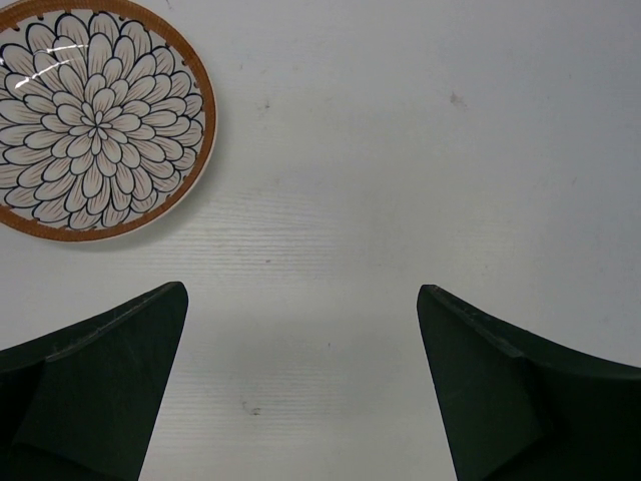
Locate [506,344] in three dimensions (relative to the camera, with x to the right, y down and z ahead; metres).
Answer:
(0.042, 0.022, 0.087)

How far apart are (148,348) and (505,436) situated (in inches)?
3.81

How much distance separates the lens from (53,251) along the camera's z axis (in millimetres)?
323

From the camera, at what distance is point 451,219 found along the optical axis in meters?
0.38

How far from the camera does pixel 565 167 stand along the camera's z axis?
0.40 meters

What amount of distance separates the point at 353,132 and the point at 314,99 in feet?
0.16

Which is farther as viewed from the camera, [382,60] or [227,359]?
[382,60]

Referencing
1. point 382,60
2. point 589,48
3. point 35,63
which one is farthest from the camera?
point 589,48

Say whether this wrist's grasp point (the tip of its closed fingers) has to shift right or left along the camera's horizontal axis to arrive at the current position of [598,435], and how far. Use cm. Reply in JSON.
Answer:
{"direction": "right", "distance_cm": 4.7}

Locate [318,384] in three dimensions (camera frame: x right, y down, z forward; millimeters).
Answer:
(2, 121, 345)

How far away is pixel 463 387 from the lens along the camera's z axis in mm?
104

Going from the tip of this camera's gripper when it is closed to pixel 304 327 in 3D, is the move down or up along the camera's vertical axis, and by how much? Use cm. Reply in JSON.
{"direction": "down", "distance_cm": 5.4}

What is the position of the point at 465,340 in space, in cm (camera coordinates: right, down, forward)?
(3.9, 2.4, 10.2)

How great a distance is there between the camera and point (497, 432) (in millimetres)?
85

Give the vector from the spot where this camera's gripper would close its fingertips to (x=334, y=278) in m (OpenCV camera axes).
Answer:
(0.021, 0.011, 0.205)

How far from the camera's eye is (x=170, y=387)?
32.6 cm

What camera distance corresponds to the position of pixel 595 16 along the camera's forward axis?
0.43 meters

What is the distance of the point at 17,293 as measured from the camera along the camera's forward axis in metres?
0.32

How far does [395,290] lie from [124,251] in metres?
0.24

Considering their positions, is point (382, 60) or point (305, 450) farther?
point (382, 60)

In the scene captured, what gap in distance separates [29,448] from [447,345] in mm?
102

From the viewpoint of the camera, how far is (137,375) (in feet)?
0.36

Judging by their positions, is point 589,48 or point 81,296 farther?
point 589,48

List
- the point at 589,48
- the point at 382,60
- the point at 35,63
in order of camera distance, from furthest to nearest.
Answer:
the point at 589,48 → the point at 382,60 → the point at 35,63

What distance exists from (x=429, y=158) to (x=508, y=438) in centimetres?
33.4

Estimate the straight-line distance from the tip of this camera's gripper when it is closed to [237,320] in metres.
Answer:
0.20

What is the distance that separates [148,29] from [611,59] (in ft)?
1.57
